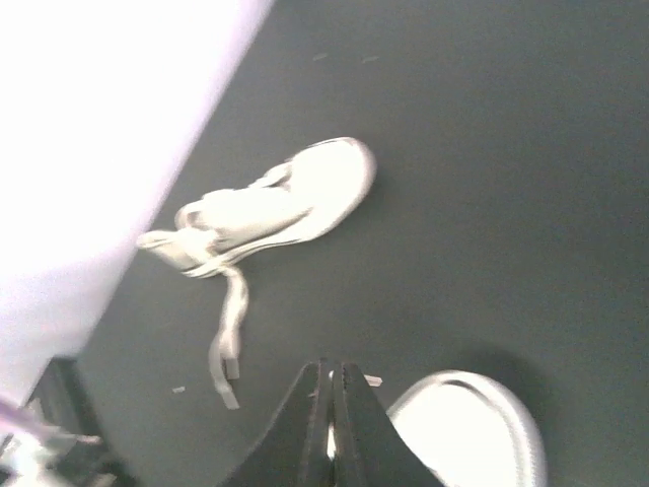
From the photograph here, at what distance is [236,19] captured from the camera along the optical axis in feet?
2.012

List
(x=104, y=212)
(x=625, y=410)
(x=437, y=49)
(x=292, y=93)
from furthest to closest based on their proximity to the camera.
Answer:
(x=104, y=212) → (x=292, y=93) → (x=437, y=49) → (x=625, y=410)

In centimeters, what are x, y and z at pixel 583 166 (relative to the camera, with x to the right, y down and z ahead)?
(17.0, -5.0, 25.3)

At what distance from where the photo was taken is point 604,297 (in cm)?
22.1

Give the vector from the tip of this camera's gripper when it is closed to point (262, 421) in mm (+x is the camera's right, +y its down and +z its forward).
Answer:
(-52, 117, 239)

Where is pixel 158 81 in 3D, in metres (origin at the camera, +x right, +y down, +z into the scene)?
(-0.237, -0.239, 0.577)

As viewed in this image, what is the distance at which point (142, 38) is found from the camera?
54.5 cm

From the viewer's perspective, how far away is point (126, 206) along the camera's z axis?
0.613 m

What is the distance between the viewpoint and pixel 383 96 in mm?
388

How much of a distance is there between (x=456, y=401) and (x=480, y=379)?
1.8 cm

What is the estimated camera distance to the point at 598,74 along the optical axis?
269mm

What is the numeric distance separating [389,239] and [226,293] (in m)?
0.194

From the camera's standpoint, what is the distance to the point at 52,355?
63.0cm

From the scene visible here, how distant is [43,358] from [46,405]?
80mm

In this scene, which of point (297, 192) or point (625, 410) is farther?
point (297, 192)

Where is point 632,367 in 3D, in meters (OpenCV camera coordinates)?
(0.162, 0.064, 0.204)

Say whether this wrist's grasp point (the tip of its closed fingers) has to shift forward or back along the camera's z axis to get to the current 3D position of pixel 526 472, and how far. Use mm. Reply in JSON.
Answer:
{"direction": "forward", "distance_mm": 97}

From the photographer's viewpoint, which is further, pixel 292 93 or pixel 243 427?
pixel 292 93

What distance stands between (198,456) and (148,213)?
0.403 meters

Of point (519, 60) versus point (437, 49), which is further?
point (437, 49)

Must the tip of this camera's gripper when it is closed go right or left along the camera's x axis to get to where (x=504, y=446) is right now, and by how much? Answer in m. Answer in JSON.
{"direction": "right", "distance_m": 0.089}

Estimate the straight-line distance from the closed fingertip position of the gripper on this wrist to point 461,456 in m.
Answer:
0.150

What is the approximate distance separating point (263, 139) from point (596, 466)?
1.418 ft

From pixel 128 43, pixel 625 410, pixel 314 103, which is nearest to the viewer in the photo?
pixel 625 410

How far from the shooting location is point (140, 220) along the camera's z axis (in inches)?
24.96

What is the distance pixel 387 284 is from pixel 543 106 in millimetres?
173

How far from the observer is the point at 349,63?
44.1cm
